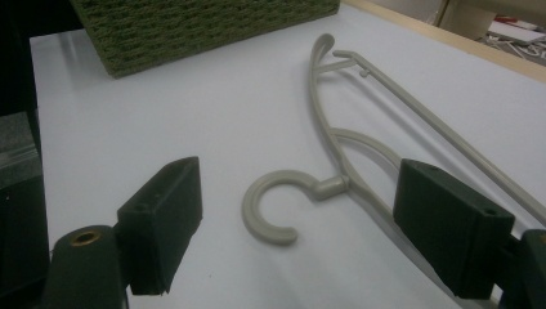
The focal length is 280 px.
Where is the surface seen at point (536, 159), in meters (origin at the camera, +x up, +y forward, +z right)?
(-0.004, 0.242, 0.229)

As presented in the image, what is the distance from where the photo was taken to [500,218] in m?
0.07

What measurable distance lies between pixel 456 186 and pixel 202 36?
1.198ft

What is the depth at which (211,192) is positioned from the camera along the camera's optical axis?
0.22m

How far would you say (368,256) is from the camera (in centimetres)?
18.4

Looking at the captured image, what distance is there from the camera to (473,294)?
72 mm

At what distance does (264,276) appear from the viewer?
0.582 feet

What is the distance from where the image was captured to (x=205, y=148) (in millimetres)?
257

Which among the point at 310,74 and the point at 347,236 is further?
the point at 310,74

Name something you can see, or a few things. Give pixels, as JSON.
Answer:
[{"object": "hanger", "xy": [332, 188]}]

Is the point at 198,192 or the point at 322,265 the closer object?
the point at 198,192

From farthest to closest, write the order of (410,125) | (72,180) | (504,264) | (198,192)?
(410,125) → (72,180) → (198,192) → (504,264)

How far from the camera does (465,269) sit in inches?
2.76

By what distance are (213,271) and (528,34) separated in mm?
2346

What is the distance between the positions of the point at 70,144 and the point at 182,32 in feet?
0.61

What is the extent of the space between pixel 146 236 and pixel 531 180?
28.7cm

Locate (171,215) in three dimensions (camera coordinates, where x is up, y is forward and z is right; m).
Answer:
(-0.017, 0.076, -0.027)

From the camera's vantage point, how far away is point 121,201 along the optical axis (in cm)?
21.8
